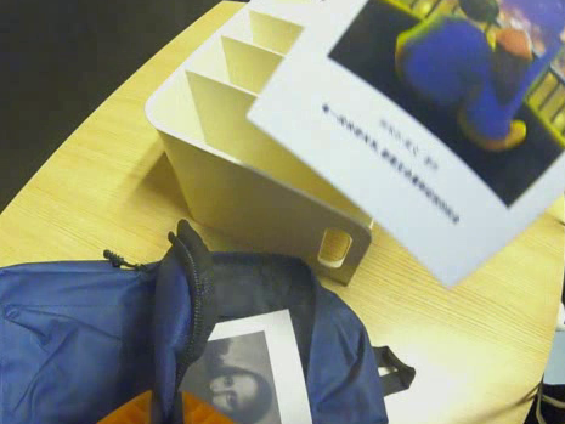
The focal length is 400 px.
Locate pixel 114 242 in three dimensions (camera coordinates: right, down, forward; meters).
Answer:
(-0.215, 0.044, 0.464)

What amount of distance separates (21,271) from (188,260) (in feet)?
0.814

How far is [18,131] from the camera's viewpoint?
0.433m

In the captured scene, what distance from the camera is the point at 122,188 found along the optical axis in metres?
0.513

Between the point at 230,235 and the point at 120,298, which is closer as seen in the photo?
the point at 120,298

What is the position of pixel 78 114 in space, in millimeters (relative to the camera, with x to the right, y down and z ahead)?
(-323, -192, 558)

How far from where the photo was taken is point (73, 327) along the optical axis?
11.46 inches

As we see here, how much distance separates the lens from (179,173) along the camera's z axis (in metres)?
0.408

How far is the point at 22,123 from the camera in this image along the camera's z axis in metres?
0.433

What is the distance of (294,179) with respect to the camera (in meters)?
0.487

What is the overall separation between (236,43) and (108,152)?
0.927 feet

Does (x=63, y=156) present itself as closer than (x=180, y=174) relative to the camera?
No

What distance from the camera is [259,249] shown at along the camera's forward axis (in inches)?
19.35

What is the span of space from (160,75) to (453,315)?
64.8cm

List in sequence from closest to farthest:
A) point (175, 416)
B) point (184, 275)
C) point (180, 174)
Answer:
point (175, 416) → point (184, 275) → point (180, 174)

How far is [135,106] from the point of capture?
0.613m
